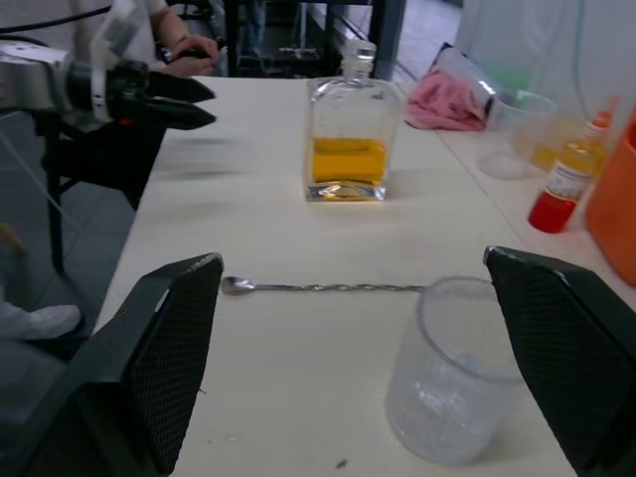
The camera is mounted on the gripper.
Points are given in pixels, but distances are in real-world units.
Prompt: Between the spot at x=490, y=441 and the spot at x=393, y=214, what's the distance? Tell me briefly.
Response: Close to 23.8 centimetres.

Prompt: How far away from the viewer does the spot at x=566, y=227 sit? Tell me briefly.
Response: Depth: 43.1 centimetres.

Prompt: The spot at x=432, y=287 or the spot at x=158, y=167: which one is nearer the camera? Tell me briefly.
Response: Pretty sure it's the spot at x=432, y=287.

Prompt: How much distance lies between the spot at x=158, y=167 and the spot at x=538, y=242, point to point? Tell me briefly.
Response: It's about 42.2 centimetres.

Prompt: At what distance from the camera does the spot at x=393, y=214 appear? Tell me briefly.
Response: Maybe 42.4 centimetres.

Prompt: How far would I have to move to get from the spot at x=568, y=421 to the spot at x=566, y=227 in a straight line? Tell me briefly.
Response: About 42.7 centimetres.

